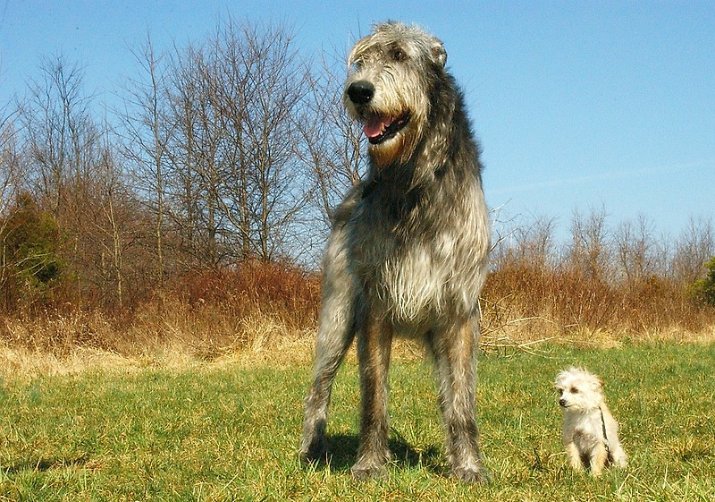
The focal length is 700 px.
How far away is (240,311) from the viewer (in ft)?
43.0

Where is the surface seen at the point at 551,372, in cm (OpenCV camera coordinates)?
(242, 151, 876)

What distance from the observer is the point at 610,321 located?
576 inches

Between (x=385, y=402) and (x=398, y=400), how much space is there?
2736 mm

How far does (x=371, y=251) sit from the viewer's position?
3.84 metres

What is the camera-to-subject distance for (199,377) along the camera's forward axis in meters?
9.02

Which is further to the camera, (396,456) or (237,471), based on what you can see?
(396,456)

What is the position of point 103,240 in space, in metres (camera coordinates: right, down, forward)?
(-7.55, -0.32, 20.89)

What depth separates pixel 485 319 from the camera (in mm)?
12375

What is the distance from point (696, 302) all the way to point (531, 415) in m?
14.2

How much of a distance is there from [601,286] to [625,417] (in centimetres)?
1017

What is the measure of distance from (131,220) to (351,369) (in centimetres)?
1319

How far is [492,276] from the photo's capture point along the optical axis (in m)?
14.0

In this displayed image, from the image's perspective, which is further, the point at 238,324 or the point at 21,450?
the point at 238,324

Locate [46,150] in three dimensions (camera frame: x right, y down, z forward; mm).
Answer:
(-12232, -3931, 27641)

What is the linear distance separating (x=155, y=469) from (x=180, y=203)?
1606 cm

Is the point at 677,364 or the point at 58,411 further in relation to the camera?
the point at 677,364

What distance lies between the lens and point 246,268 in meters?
14.2

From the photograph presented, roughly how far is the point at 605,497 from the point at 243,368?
25.6 ft

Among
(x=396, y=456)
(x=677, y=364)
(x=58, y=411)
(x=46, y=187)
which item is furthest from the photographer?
(x=46, y=187)

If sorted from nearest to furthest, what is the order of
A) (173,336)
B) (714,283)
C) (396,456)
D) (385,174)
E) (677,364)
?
(385,174), (396,456), (677,364), (173,336), (714,283)

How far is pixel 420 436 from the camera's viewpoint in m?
4.96

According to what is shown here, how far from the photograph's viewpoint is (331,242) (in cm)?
464
